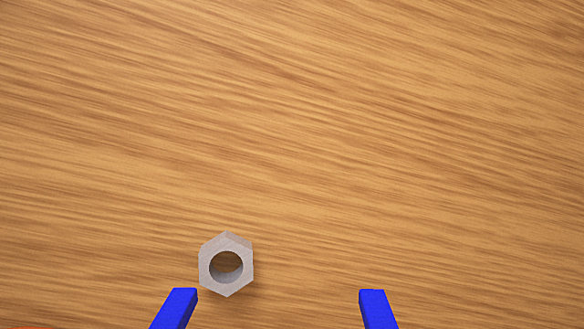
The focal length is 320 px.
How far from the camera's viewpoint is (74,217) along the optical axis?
194mm

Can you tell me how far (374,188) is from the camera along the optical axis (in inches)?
8.82

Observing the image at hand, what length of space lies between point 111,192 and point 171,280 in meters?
0.07

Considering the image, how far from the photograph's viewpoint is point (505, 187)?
0.791 feet

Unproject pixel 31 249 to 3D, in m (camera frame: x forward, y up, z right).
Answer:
(0.191, -0.050, -0.155)

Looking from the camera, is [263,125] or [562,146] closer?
[263,125]

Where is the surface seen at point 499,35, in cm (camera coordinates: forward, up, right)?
(23.3, 9.4, 15.0)

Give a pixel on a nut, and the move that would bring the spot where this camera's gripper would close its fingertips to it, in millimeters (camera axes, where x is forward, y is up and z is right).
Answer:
[218, 277], offset (65, -15, -40)

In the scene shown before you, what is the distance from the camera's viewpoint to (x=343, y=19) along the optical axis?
0.699 feet

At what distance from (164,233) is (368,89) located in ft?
0.54

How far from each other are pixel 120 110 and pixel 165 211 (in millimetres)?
67

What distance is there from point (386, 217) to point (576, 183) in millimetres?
159

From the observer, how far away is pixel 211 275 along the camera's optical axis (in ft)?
0.63

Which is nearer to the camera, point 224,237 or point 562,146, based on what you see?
point 224,237

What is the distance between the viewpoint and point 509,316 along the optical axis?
249mm

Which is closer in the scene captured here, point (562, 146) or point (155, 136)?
point (155, 136)

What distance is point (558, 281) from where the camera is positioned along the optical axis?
0.25 meters

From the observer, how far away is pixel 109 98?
19.3 cm
